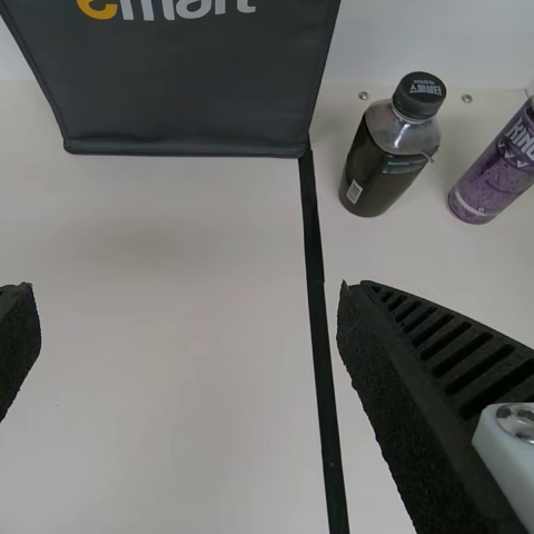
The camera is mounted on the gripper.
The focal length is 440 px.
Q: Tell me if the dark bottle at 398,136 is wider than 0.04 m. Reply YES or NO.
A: YES
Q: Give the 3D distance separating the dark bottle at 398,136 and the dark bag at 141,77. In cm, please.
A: 25.9 cm
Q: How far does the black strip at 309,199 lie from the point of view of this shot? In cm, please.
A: 52.0 cm
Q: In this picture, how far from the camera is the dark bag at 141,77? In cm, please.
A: 44.6 cm
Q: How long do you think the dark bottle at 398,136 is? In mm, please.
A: 161 mm
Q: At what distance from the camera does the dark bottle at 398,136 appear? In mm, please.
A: 393 mm
